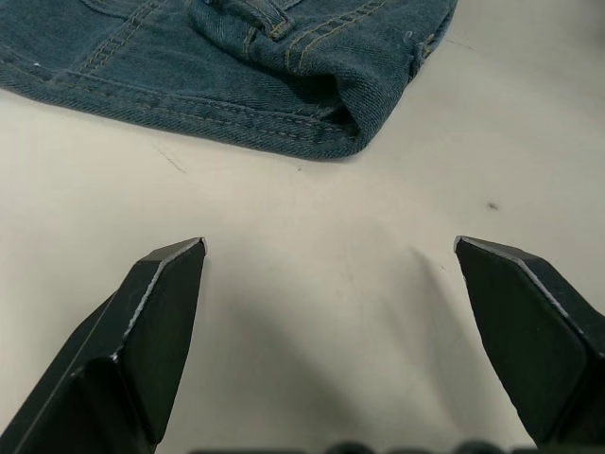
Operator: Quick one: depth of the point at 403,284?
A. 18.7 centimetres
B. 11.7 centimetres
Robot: B
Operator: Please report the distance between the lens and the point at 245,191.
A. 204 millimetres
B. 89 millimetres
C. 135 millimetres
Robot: C
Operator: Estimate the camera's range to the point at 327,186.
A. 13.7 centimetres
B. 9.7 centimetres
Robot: A
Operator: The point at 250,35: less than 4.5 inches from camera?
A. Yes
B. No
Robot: B
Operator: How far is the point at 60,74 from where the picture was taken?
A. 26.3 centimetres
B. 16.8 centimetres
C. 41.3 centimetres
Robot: B
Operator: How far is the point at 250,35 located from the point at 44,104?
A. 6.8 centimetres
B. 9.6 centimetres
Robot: B
